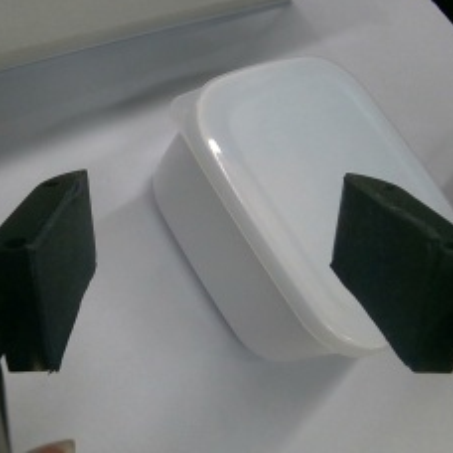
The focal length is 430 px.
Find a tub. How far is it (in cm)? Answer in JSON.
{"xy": [283, 197], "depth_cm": 16.6}
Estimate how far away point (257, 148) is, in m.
0.17
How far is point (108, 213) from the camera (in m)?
0.20
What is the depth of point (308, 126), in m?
0.19
